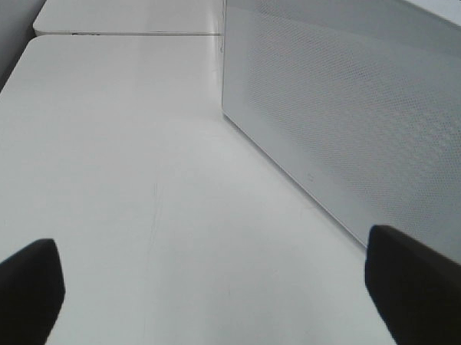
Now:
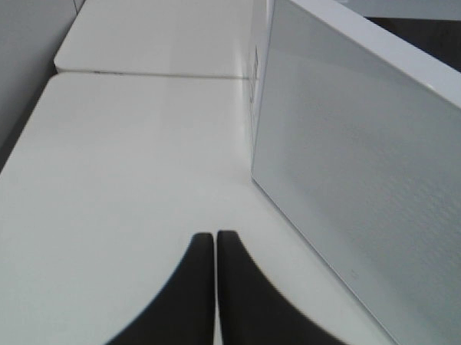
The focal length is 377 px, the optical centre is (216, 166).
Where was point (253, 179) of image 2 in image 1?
[224, 114]
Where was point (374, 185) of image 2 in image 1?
[319, 83]
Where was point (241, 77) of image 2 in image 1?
[213, 34]
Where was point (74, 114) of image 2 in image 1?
[53, 69]
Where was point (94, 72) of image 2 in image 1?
[72, 33]
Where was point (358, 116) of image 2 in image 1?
[302, 20]
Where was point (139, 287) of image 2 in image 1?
[120, 203]
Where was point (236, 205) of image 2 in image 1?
[208, 137]
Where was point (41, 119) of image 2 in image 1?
[22, 73]
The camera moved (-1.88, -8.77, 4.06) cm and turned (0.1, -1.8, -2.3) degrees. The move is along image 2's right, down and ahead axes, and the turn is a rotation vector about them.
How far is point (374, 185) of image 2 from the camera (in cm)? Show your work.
In image 1: (319, 83)
Lens distortion: small
Corrected for the turn = (319, 83) rotated by (-0.1, 1.8, 2.3) degrees = (335, 87)
Parallax in y = 87 - 185 = -98 px
Pixels from centre = 87 - 166 = -79 px
Depth = (focal length × move down - pixels from centre × move ahead) / parallax = (377 × (-8.77) - (-79) × 4.06) / (-98) = (-3306.29 - (-320.74)) / (-98) = -2985.55 / (-98) = 30.5 cm
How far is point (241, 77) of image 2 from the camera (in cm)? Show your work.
In image 1: (213, 34)
Lens distortion: small
Corrected for the turn = (213, 34) rotated by (-0.1, 1.8, 2.3) degrees = (230, 35)
Parallax in y = 35 - 77 = -42 px
Pixels from centre = 35 - 166 = -131 px
Depth = (focal length × move down - pixels from centre × move ahead) / parallax = (377 × (-8.77) - (-131) × 4.06) / (-42) = (-3306.29 - (-531.86)) / (-42) = -2774.43 / (-42) = 66.1 cm
